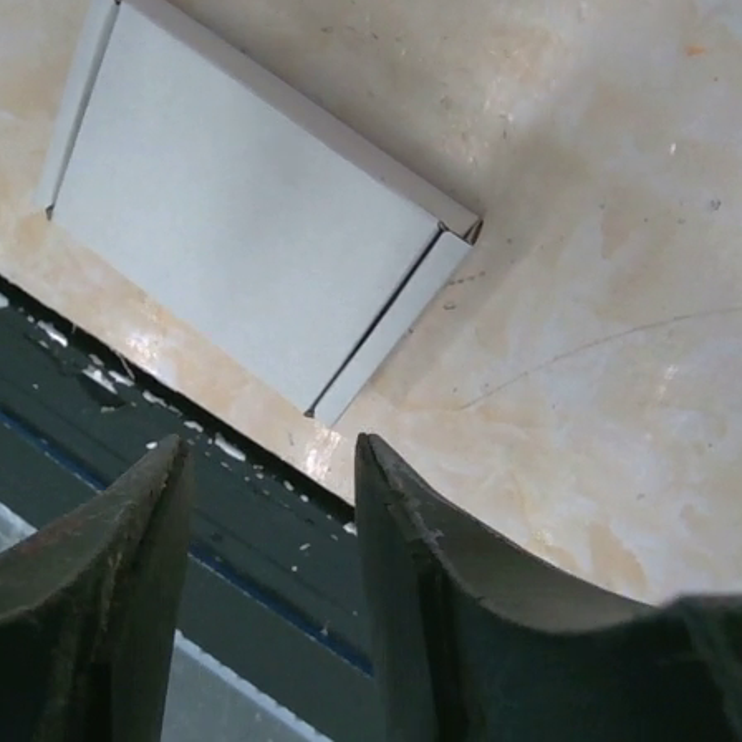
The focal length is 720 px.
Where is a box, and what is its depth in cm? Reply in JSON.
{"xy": [293, 244], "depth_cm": 21.8}
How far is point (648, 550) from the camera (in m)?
0.232
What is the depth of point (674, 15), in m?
0.174
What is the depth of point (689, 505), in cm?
22.1
